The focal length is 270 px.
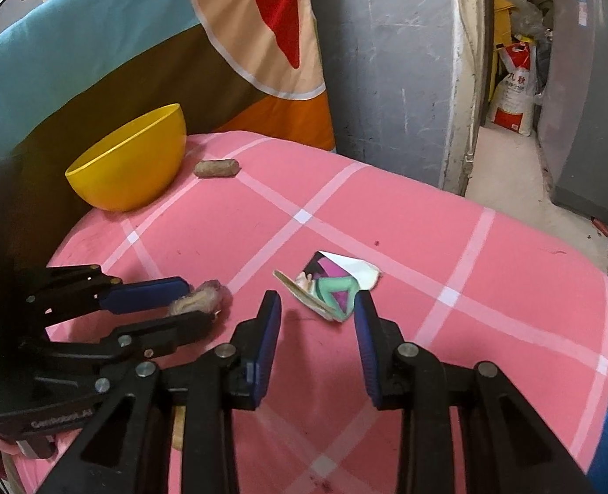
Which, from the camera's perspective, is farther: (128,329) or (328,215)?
(328,215)

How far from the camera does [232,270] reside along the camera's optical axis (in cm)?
16.4

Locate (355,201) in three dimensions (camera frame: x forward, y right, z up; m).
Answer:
(0.177, 0.035, 0.031)

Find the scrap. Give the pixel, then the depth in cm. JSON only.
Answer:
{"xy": [204, 298], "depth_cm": 13.7}

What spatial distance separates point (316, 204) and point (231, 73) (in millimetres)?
253

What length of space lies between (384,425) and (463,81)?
0.52 metres

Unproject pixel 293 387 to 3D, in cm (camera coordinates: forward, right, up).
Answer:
(11.5, -0.6, -6.6)

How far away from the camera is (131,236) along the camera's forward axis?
0.19 metres

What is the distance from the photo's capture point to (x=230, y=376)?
2.87 inches

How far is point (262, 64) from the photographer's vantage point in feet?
1.02

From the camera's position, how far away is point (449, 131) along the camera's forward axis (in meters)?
0.45

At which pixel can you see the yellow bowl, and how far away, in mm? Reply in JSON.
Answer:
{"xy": [131, 182], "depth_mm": 188}

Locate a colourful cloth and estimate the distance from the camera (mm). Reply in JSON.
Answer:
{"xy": [254, 20], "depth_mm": 256}

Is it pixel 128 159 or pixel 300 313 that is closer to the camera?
pixel 300 313

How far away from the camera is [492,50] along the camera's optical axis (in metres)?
0.72

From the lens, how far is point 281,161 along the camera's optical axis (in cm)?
21.6

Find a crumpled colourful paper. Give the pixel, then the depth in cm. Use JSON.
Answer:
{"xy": [333, 287], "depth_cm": 14.0}

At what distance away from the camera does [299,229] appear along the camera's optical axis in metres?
0.17

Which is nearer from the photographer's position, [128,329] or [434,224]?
[128,329]

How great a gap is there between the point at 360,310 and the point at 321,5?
0.57 m

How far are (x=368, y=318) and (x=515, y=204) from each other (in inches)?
37.19
